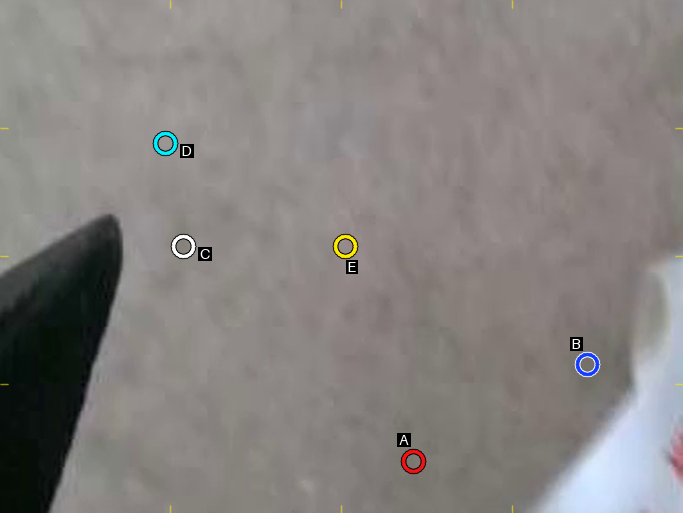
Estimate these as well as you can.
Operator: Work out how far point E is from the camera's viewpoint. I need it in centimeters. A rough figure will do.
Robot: 24 cm
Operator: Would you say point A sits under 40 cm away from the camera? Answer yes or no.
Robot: yes
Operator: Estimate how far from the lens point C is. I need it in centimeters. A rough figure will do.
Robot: 25 cm
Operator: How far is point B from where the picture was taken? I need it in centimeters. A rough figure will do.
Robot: 22 cm
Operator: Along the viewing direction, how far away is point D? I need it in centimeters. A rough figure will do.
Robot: 26 cm
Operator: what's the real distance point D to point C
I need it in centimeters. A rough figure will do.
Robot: 3 cm
